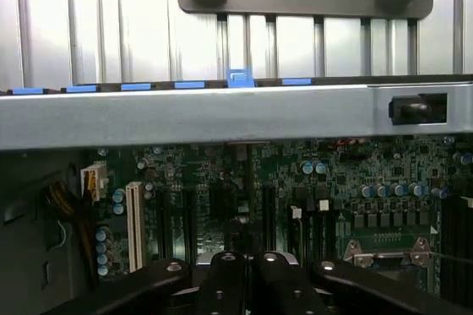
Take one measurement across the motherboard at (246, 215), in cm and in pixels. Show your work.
Real size ≈ 27.2 cm
Edges: (98, 215), (441, 215)
Size in the image = 441 − 98 = 343 px
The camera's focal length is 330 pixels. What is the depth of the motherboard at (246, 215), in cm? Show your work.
Distance from the camera = focal length × real size / size in the image = 330 × 27.2 / 343 = 26.2 cm
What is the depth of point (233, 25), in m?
0.272
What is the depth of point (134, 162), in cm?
25.5
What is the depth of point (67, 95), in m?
0.103
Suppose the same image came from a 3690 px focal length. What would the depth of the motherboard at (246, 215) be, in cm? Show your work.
Distance from the camera = focal length × real size / size in the image = 3690 × 27.2 / 343 = 292.6 cm
